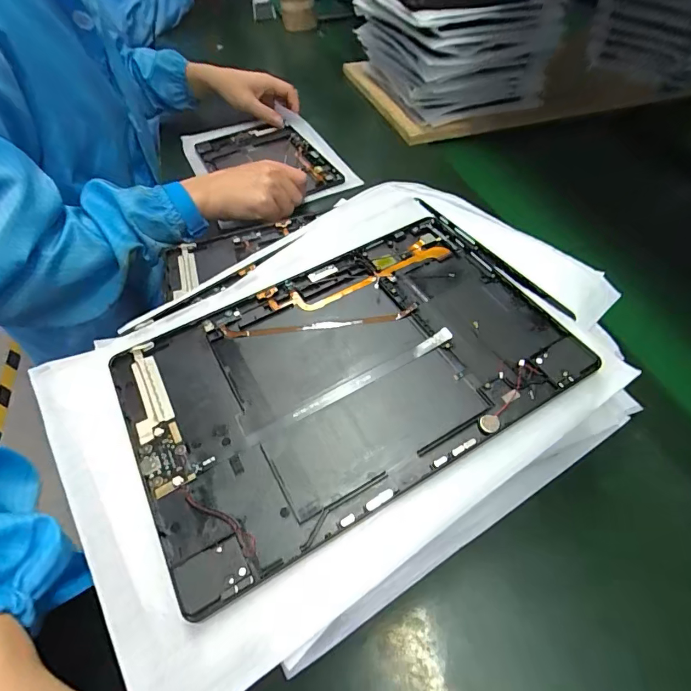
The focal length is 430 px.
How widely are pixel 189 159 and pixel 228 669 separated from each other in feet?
2.117

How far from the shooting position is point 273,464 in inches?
8.52

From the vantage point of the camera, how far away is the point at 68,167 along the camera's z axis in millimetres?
421

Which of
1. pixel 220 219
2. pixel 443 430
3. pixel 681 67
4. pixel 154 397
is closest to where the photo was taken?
pixel 443 430

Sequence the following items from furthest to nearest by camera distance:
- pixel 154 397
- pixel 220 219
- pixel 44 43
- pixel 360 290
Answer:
1. pixel 220 219
2. pixel 44 43
3. pixel 360 290
4. pixel 154 397

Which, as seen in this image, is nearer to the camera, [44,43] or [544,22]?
[44,43]

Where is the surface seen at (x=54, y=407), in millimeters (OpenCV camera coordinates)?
(-157, 34, 234)

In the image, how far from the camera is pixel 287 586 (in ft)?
0.610

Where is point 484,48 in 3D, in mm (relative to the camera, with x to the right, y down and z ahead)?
(161, -344, 503)

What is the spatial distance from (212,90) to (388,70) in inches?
10.27

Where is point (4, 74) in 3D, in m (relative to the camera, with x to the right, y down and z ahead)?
(-0.262, -0.208, 0.334)

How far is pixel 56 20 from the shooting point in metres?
0.380

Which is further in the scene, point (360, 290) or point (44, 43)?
point (44, 43)

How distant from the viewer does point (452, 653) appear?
25.2 cm

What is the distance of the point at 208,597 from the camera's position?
0.182 meters

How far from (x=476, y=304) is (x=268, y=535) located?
0.175m

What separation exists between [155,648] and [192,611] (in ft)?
0.071

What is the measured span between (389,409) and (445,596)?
131 millimetres

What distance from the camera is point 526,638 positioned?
0.256 m

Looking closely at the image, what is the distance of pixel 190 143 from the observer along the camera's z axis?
2.107 ft

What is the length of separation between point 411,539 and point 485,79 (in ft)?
1.845

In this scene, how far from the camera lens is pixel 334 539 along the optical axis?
0.632 feet

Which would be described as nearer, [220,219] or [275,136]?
[220,219]
